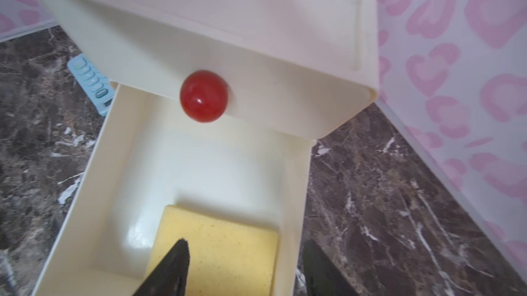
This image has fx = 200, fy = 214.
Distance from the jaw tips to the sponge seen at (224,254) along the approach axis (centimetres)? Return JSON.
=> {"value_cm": 6.3}
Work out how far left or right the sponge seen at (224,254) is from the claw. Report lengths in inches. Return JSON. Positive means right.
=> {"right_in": -0.8}
